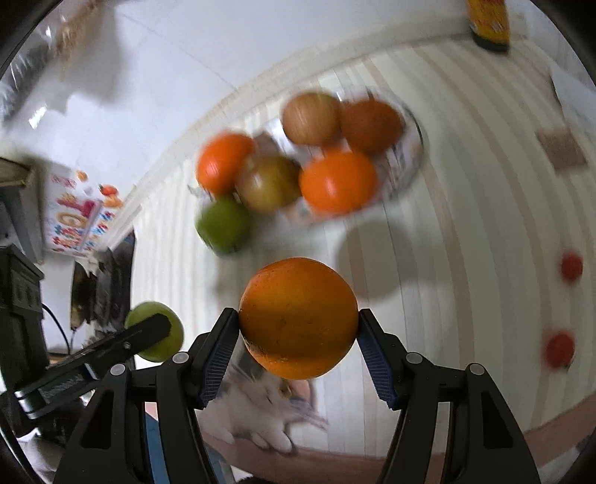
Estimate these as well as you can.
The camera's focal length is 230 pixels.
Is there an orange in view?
yep
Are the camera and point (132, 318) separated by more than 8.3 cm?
yep
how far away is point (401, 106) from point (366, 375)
~23.9 cm
